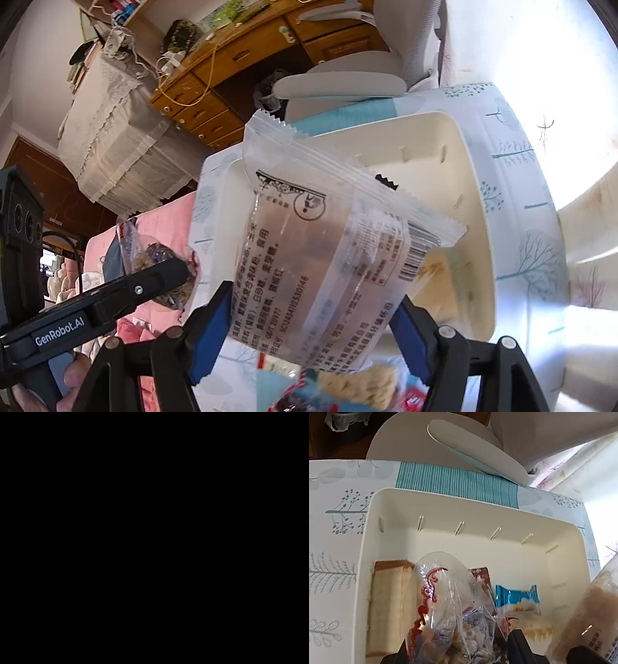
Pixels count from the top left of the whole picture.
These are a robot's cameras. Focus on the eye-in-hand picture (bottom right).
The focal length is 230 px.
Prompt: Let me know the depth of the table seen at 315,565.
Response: 11.0 in

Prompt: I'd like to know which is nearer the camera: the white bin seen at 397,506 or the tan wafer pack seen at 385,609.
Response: the tan wafer pack

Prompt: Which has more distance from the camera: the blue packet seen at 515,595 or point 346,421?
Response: point 346,421

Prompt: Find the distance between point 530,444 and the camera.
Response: 22.1 in

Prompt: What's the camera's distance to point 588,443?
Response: 16.1 in

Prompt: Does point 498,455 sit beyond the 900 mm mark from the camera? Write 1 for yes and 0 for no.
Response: 0

